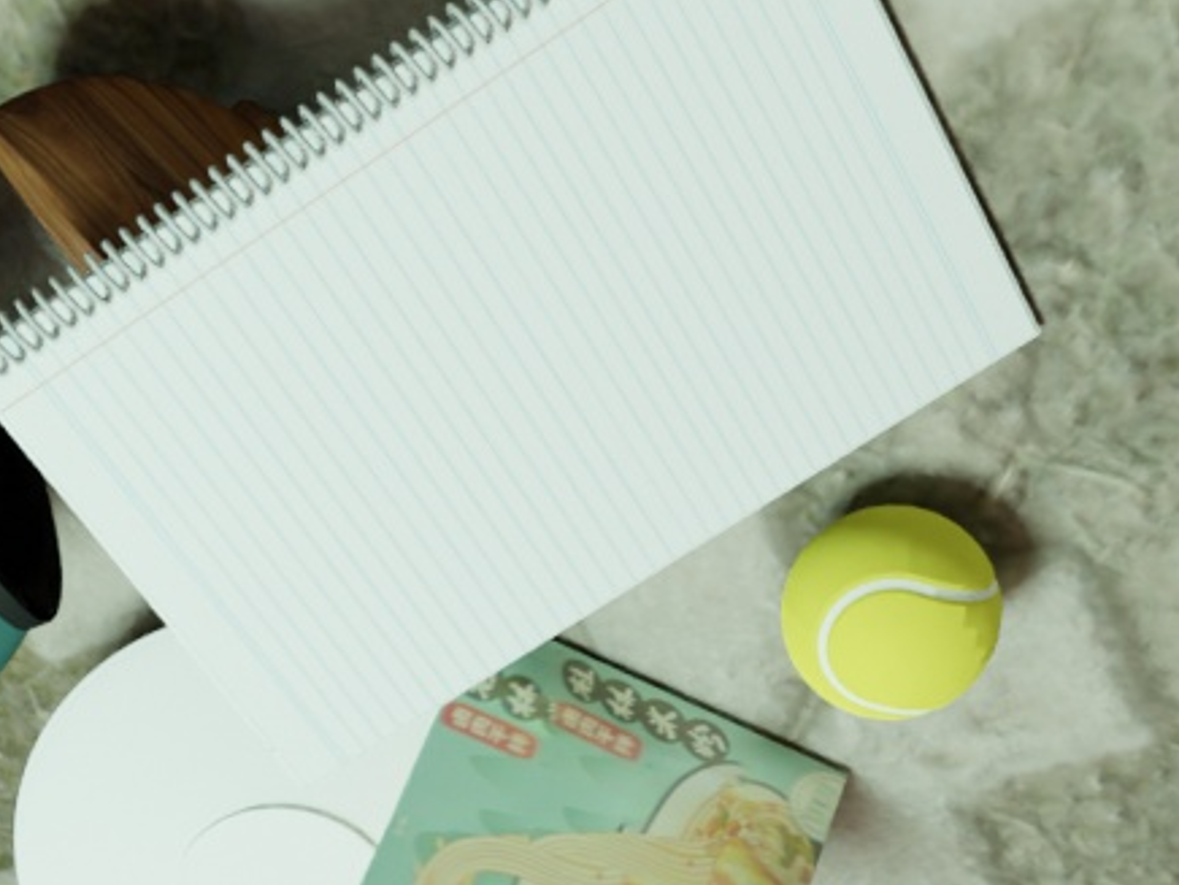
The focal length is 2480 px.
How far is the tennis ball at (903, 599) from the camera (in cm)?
75.7
